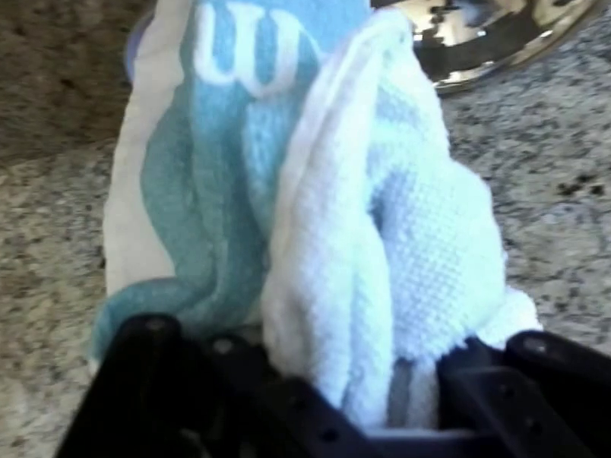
the surface at [337, 153] camera range - 12 cm
real distance the surface at [337, 153] to the surface at [94, 4] - 45 cm
nearest to cam (the surface at [310, 374]|the surface at [11, 58]) - the surface at [310, 374]
3D dist the surface at [310, 374] to the surface at [109, 96] - 56 cm
est. distance the surface at [344, 251] to the surface at [11, 58] - 55 cm
the surface at [344, 251] camera distance - 11 cm
